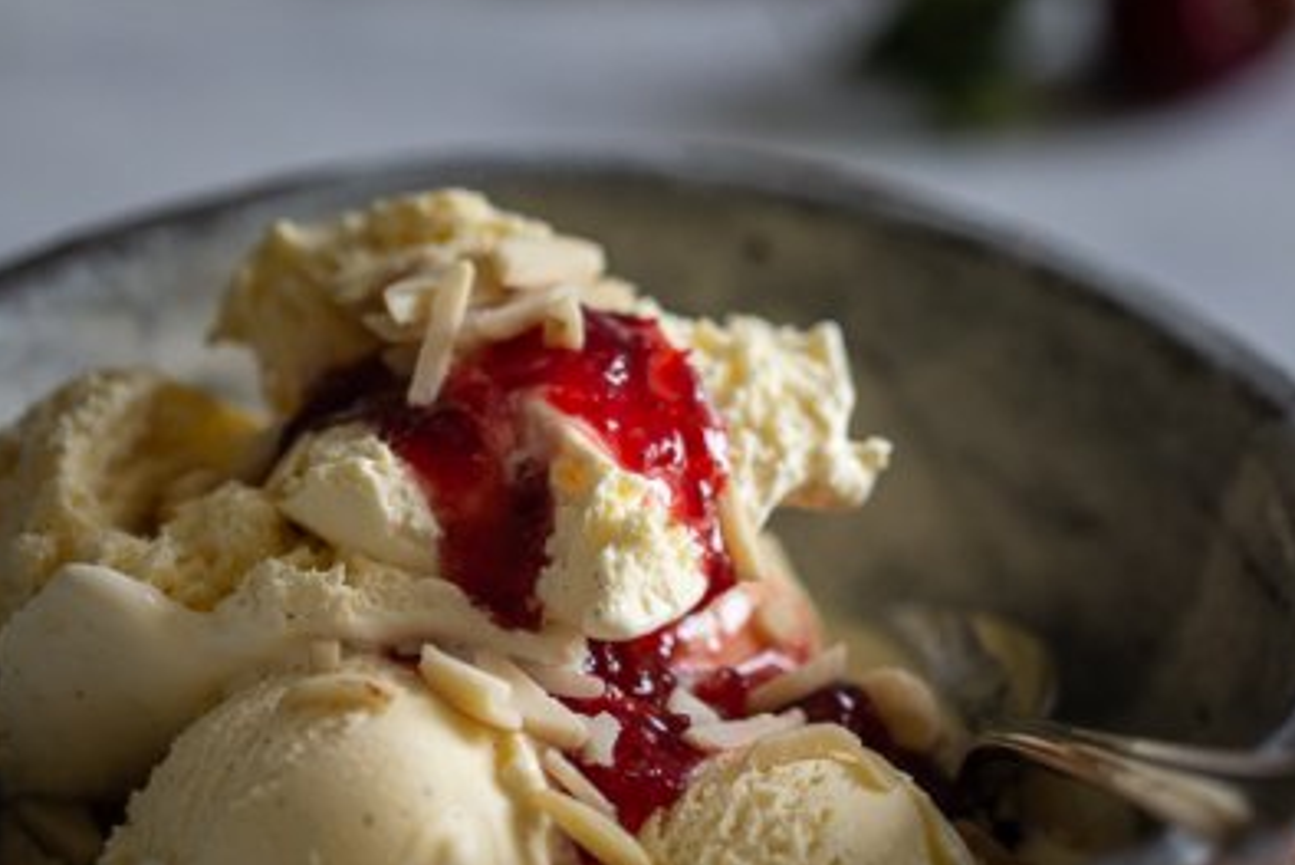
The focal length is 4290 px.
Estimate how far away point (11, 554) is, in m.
0.426
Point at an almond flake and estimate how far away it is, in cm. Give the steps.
Location: (442, 333)
Endpoints: (419, 406), (465, 261)
Span in pixels = sqrt((465 - 419)^2 + (406 - 261)^2) = 152 px
Actual span: about 1.5 cm
Depth = focal length * actual span / span in pixels = 4290 * 1.5 / 152 = 42.3 cm
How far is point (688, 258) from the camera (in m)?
0.489
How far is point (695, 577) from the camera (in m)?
0.414
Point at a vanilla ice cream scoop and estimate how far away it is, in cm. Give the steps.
Location: (333, 833)
Endpoints: (119, 827), (547, 843)
Span in pixels = sqrt((547 - 119)^2 + (843 - 827)^2) = 428 px
Actual span: about 3.9 cm
Depth = focal length * actual span / span in pixels = 4290 * 3.9 / 428 = 39.1 cm
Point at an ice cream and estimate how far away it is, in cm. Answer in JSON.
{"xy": [451, 626], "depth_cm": 40.9}
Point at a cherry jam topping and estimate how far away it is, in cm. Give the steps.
Location: (517, 527)
Endpoints: (458, 363), (925, 784)
Span in pixels = sqrt((925 - 458)^2 + (784 - 363)^2) = 629 px
Actual span: about 6.1 cm
Depth = focal length * actual span / span in pixels = 4290 * 6.1 / 629 = 41.6 cm
